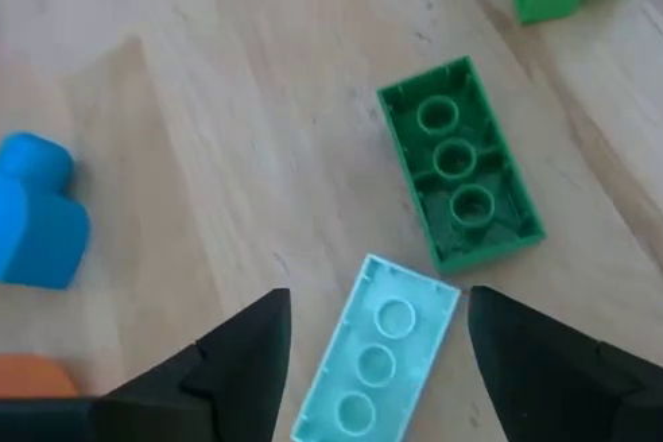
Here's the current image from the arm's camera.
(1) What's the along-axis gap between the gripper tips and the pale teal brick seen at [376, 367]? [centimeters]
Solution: approximately 1.6 cm
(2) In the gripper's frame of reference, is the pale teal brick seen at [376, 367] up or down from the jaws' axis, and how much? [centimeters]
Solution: down 3.3 cm
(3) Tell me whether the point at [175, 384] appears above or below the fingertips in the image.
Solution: below
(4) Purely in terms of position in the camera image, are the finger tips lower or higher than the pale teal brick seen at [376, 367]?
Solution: higher
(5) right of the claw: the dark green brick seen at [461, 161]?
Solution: yes
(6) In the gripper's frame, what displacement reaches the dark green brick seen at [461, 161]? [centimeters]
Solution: right 3.0 cm, up 2.7 cm, forward 4.3 cm
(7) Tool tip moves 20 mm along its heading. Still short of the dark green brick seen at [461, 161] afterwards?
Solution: yes
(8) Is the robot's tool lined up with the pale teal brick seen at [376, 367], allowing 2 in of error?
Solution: yes
